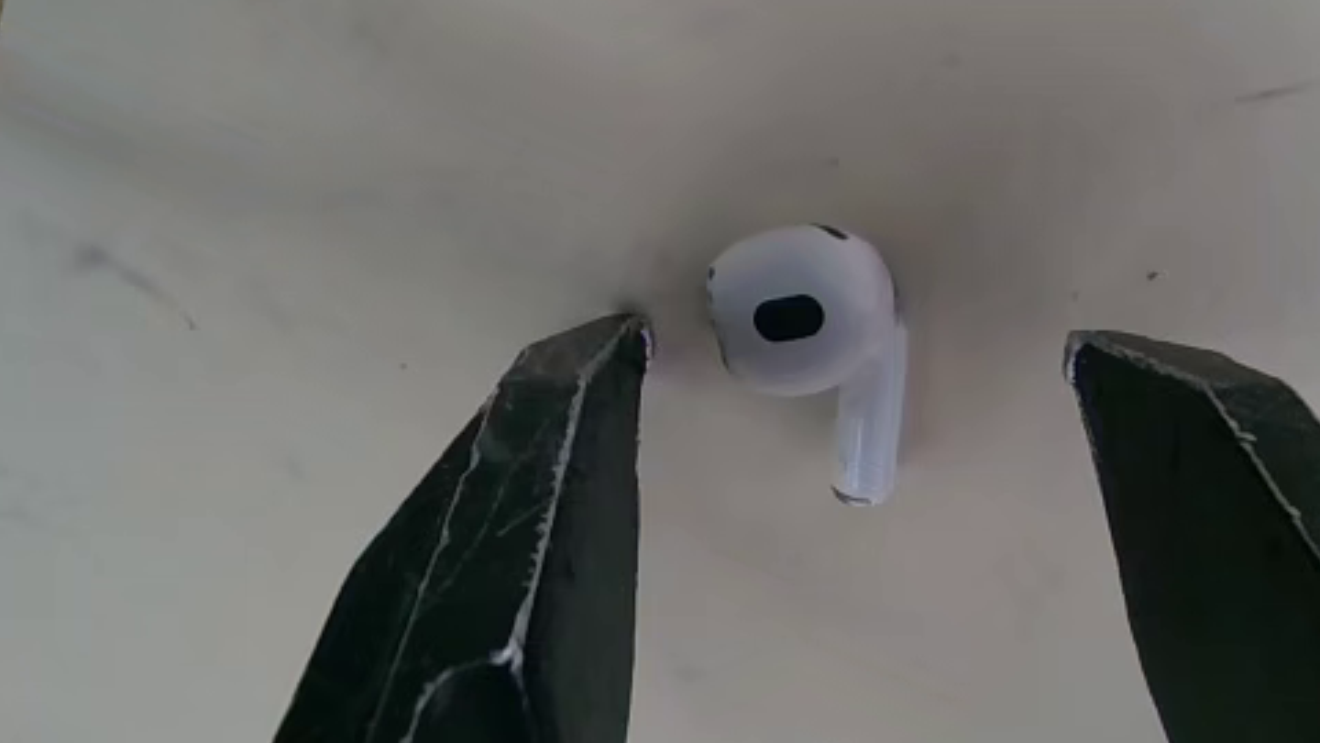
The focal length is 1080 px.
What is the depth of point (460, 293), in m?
0.101
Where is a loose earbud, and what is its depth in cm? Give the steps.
Pixel: (801, 317)
Endpoints: (757, 389), (905, 339)
Span in the image = √((905 - 757)² + (389 - 339)²) = 156 px
Physical span ≈ 1.5 cm
Distance from the camera = focal length × physical span / span in the image = 1080 × 1.5 / 156 = 10.4 cm
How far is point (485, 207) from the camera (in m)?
0.098
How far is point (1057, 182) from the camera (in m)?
0.099
